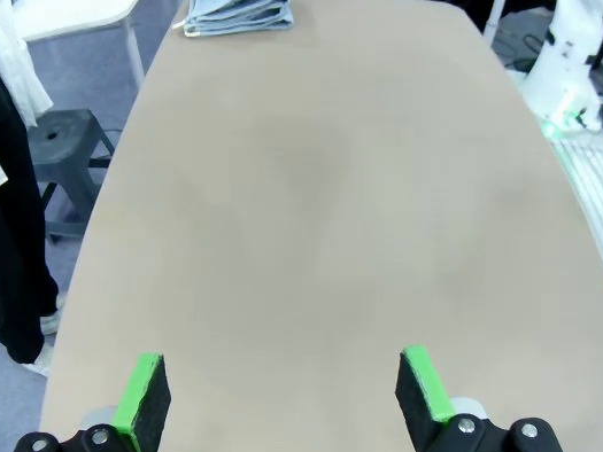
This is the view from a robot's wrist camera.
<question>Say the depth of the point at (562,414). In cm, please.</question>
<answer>Roughly 30.8 centimeters</answer>
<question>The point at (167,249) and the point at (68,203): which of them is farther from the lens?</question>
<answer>The point at (68,203)</answer>
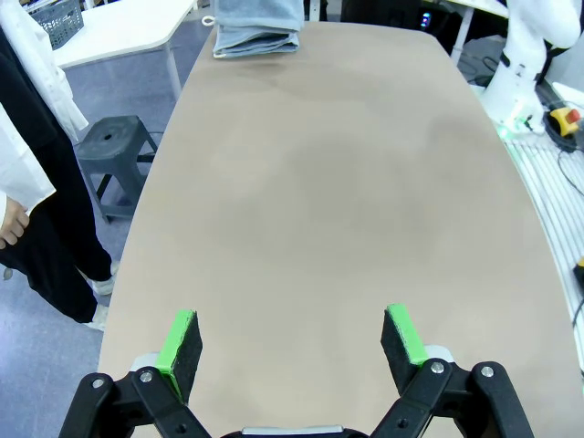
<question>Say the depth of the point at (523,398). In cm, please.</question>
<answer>Roughly 27.5 centimeters</answer>
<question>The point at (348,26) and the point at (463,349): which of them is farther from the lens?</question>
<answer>The point at (348,26)</answer>
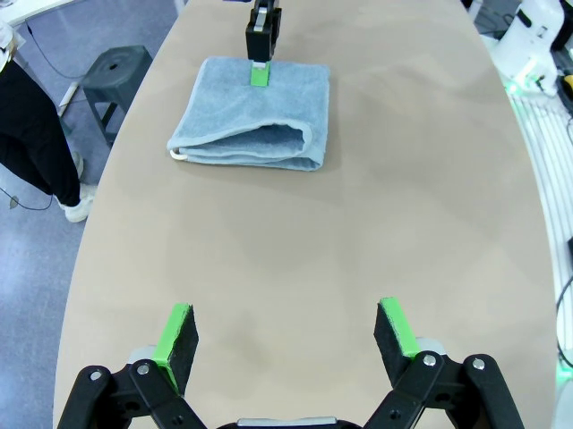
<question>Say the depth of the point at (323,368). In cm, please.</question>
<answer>Roughly 28.8 centimeters</answer>
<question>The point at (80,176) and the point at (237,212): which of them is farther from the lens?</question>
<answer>The point at (80,176)</answer>
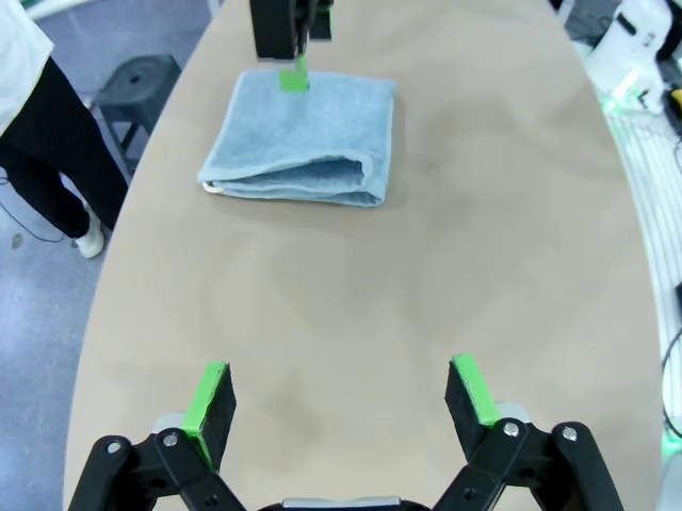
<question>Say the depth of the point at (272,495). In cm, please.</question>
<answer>Roughly 27.0 centimeters</answer>
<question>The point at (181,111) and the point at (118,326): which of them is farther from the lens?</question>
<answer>The point at (181,111)</answer>
